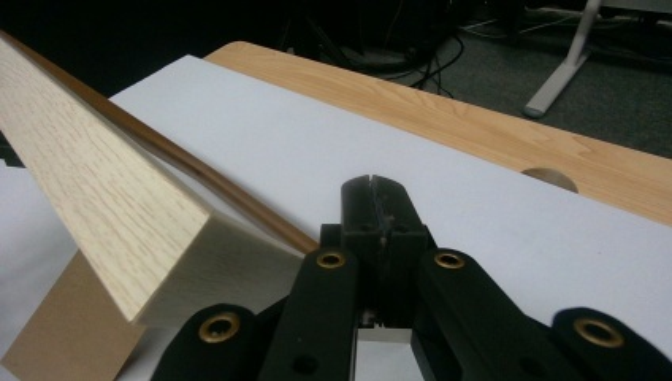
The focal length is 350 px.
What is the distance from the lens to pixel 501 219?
0.866 ft

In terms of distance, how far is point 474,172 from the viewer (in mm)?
300

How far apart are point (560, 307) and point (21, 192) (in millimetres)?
520

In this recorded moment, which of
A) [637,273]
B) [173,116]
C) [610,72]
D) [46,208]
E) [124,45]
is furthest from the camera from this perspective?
[610,72]

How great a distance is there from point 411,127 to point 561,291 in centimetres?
21.8

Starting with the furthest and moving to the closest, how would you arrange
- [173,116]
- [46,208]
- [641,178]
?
[173,116] → [46,208] → [641,178]

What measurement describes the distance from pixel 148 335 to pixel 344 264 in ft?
0.77

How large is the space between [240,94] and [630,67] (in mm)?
1612

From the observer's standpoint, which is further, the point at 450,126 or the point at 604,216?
the point at 450,126

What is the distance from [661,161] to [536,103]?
1.08m

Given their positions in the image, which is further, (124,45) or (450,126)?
(124,45)

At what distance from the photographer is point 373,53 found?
5.619 feet

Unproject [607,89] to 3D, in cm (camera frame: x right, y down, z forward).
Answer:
(102.7, -38.2, 128.3)

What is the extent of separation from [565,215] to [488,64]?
1473mm

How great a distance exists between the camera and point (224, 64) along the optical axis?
557 mm

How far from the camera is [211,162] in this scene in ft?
1.19

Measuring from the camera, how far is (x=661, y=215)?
0.874 ft

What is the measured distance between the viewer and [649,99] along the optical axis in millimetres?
1215

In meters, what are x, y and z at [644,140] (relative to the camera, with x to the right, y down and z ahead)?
(0.993, -0.163, 1.095)

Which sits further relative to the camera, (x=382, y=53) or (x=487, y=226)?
(x=382, y=53)

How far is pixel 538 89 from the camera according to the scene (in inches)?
52.98

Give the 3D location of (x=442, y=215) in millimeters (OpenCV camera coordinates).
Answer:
(87, 19, 275)

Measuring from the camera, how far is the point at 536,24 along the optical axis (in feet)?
5.15
